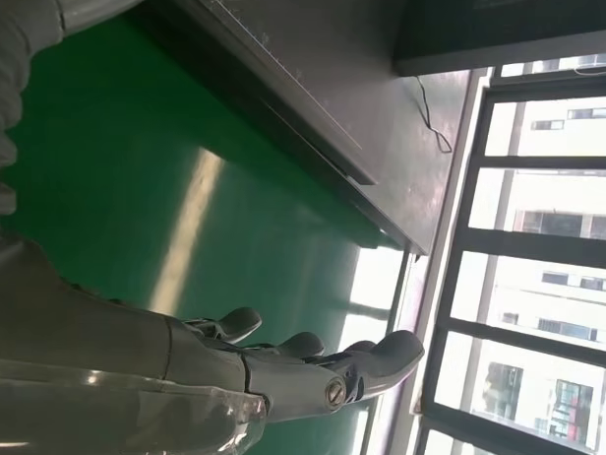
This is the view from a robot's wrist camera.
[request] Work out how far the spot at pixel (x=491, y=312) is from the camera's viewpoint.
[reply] I'd say 2.95m.
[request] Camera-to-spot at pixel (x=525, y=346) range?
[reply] That's 2.80m.
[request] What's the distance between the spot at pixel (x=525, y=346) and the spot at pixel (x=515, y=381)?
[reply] The distance is about 0.24m.
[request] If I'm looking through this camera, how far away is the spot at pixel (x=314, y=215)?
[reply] Estimated at 0.61m.
